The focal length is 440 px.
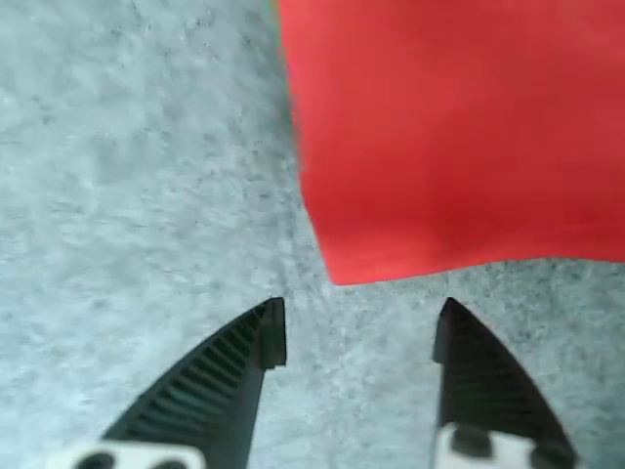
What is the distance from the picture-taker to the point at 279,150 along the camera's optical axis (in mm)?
164

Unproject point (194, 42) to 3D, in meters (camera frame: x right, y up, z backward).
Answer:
(-0.041, 0.069, -0.157)

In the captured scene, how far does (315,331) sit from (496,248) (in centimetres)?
7.8

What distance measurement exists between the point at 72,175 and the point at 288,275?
0.09 meters

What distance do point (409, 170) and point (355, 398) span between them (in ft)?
0.33

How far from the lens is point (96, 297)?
18.8 cm

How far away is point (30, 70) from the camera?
166 millimetres

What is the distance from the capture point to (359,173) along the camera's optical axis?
157 mm

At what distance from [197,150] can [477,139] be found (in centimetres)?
10.1

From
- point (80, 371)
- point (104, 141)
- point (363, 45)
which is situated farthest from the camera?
point (80, 371)

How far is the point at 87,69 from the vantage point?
0.16 m

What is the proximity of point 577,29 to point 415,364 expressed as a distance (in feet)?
0.44

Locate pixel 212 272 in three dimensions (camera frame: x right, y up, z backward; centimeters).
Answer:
(-4.0, -1.5, -18.0)

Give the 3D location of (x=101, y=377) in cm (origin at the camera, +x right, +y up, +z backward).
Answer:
(-9.4, -6.4, -19.8)

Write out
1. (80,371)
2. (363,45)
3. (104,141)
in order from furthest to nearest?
1. (80,371)
2. (104,141)
3. (363,45)

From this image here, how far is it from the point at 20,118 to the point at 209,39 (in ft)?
0.27

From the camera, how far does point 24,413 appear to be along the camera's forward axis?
8.18 inches

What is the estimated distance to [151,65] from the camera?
161mm

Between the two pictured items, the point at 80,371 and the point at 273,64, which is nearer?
the point at 273,64

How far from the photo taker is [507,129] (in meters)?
0.15

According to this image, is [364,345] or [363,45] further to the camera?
[364,345]

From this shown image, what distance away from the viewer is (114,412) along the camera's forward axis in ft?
0.67

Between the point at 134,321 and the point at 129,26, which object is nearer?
the point at 129,26
